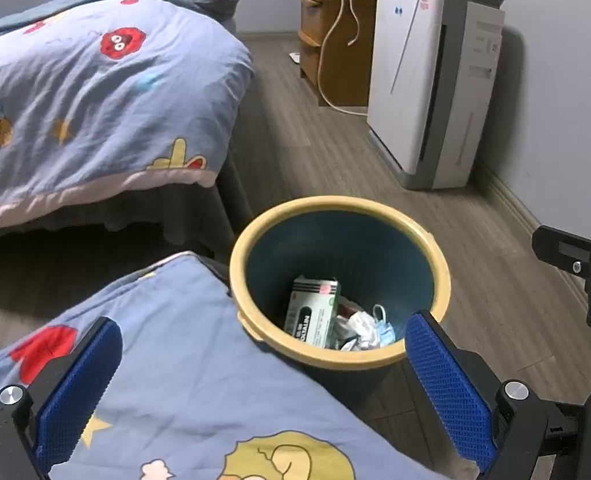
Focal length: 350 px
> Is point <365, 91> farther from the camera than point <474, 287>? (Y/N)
Y
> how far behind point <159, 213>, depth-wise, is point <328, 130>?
68.5 cm
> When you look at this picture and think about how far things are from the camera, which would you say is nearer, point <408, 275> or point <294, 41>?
point <408, 275>
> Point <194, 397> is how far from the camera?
30.7 cm
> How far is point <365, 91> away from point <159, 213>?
115.2 cm
